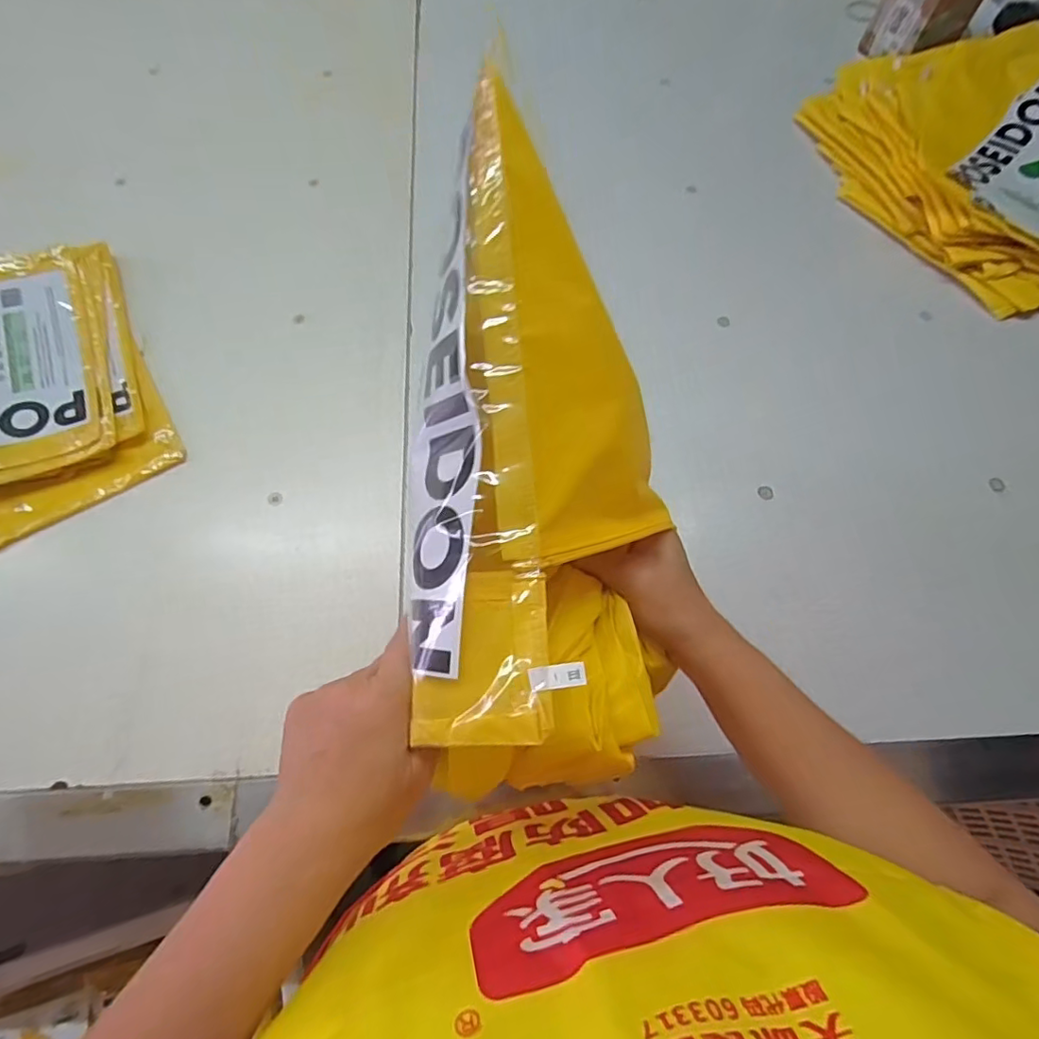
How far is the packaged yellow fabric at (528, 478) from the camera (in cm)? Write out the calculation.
Opposite edges: (496, 64), (496, 790)
Real span ≈ 39.1 cm
Span in pixels = 790 - 64 = 726 px
Focal length ≈ 570 px
Distance from the camera = focal length · real span / span in pixels = 570 · 39.1 / 726 = 30.7 cm
